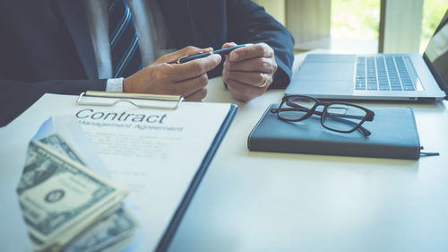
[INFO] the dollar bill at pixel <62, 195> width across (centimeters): 7.9
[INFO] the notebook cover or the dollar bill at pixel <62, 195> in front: dollar bill
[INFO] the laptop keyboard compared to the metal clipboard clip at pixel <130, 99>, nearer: metal clipboard clip
